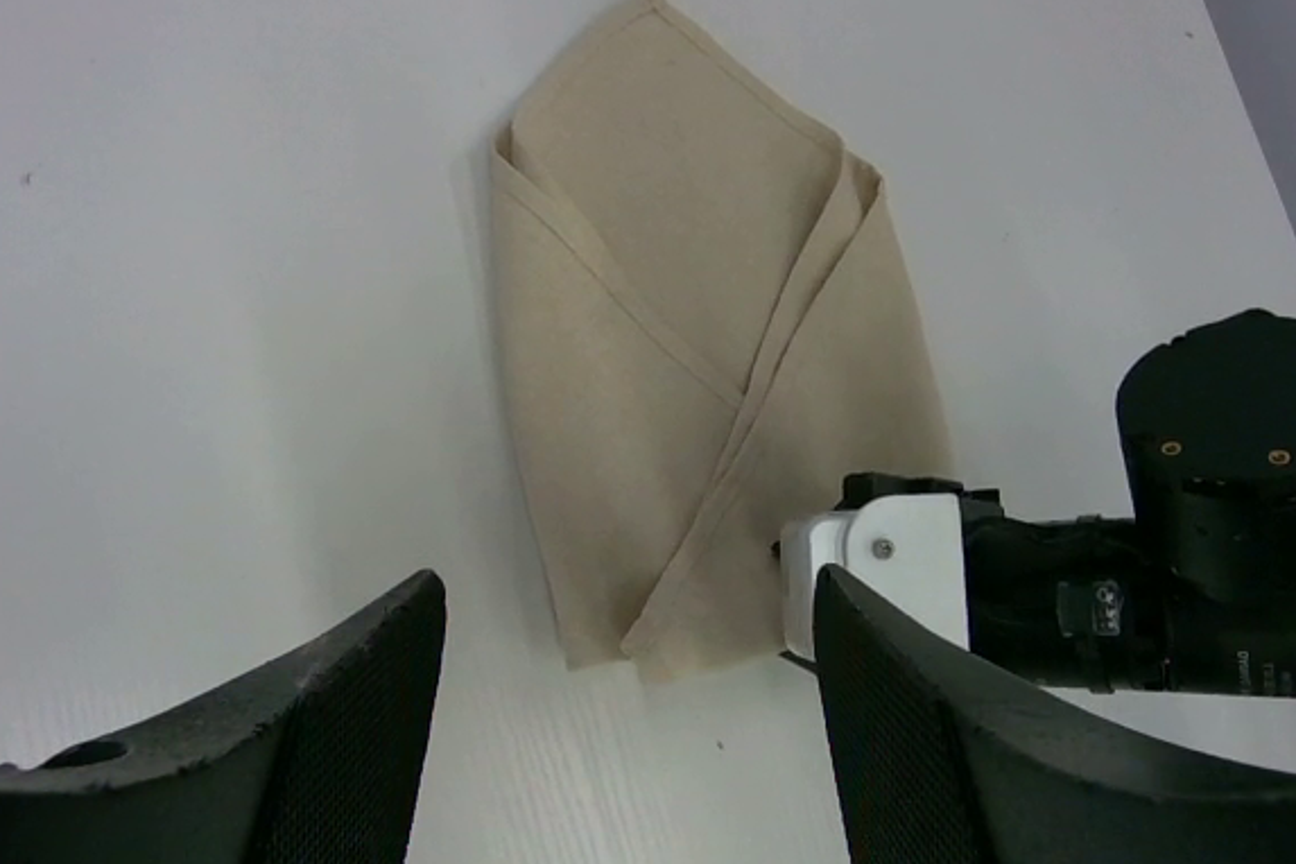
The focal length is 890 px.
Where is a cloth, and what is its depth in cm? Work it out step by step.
Position in the image: (715, 356)
Edge pixels: (629, 3), (779, 649)
Size in pixels = sqrt((779 - 629)^2 + (649 - 3)^2) = 663 px
Actual size ≈ 33.4 cm
Distance from the camera = focal length * actual size / size in pixels = 890 * 33.4 / 663 = 44.8 cm
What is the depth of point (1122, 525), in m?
0.278
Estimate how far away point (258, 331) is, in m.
0.351
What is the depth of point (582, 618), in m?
0.373
